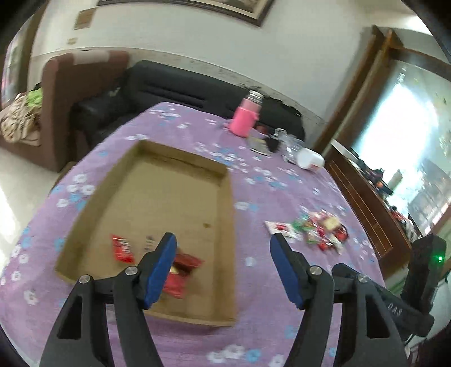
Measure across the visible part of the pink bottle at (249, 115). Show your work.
True size ~ 8.8 cm
Edge pixels: (237, 107), (257, 120)
Size in pixels = sqrt((257 - 237)**2 + (120 - 107)**2) = 24 px
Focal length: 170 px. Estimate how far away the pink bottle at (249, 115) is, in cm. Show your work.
Distance from the camera = focal length * true size / size in pixels = 170 * 8.8 / 24 = 62.3 cm
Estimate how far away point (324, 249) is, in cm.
34.5
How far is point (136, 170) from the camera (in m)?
0.30
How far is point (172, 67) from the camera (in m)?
1.26
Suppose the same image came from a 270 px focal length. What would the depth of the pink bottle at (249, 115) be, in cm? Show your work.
Distance from the camera = focal length * true size / size in pixels = 270 * 8.8 / 24 = 99.0 cm
